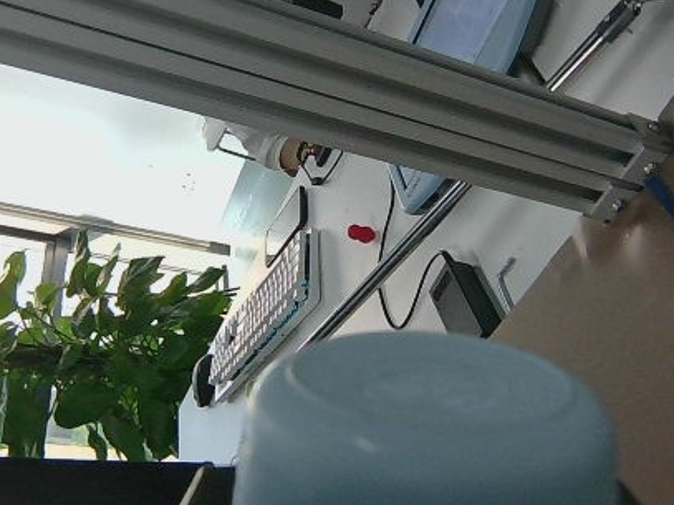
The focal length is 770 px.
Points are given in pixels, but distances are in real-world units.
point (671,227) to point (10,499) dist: 0.821m
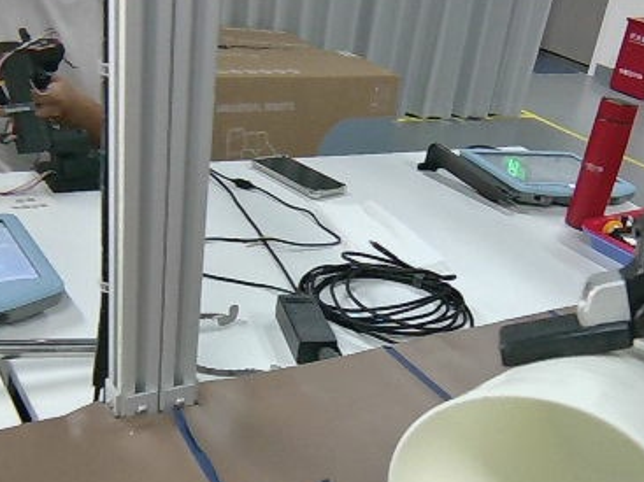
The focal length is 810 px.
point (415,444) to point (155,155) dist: 0.363m
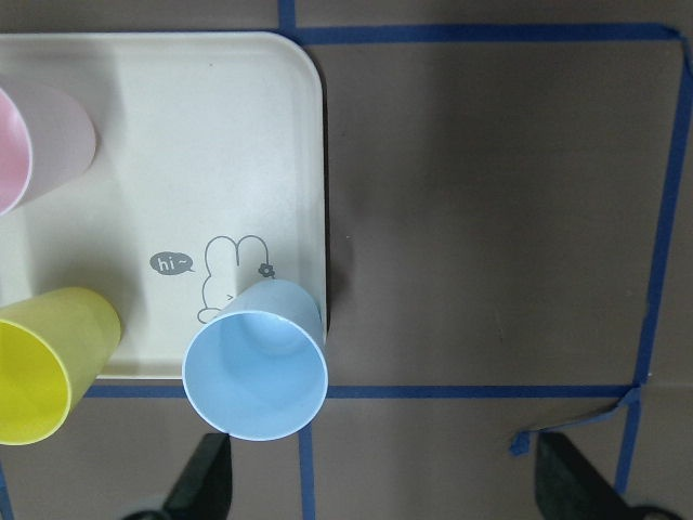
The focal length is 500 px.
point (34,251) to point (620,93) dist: 0.385m
